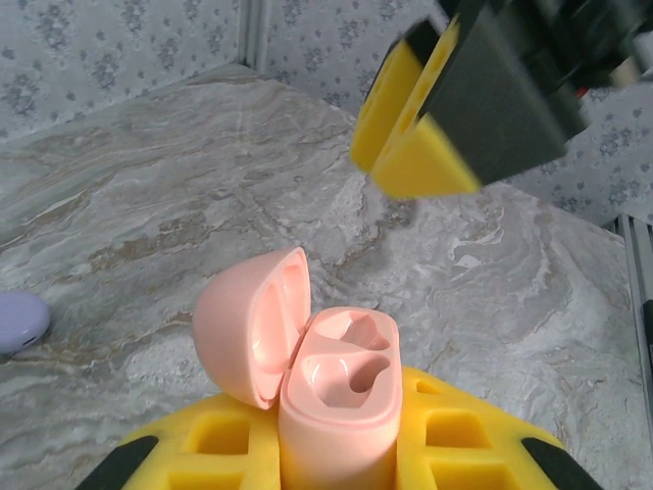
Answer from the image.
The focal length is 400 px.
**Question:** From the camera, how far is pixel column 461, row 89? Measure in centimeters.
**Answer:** ~13.1 cm

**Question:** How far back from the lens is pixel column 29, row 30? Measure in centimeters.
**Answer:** ~43.8 cm

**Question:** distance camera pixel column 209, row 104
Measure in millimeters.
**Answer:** ~607 mm

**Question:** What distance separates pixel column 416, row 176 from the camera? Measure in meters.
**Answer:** ~0.150 m

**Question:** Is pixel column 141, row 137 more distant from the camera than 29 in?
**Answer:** nope

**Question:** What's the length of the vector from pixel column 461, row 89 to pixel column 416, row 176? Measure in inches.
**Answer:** ~1.3 in

